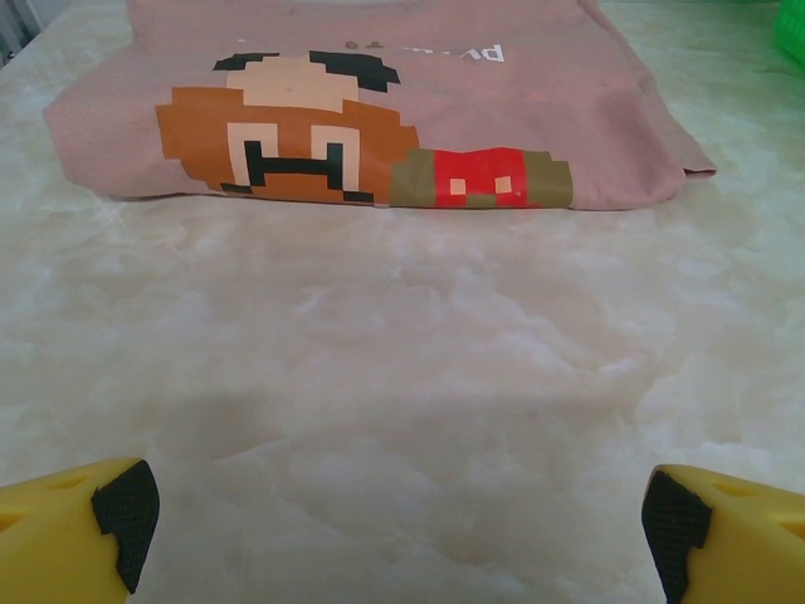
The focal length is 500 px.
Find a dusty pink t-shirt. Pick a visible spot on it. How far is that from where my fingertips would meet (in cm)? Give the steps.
Where the fingertips would meet: pixel (398, 486), depth ~ 9.4 cm
Dusty pink t-shirt: pixel (406, 103), depth ~ 23.2 cm
Ahead = object depth - fingertip depth = 23.2 - 9.4 = 13.8 cm
Right of the fingertips ~ 0.5 cm
Down from the fingertips ~ -12.9 cm
Distance = sqrt(ahead**2 + right**2 + down**2) = sqrt(13.8**2 + 0.5**2 + (-12.9)**2) = 18.9 cm
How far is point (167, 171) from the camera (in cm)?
21.5
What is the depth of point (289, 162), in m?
0.21
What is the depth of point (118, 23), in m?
0.37
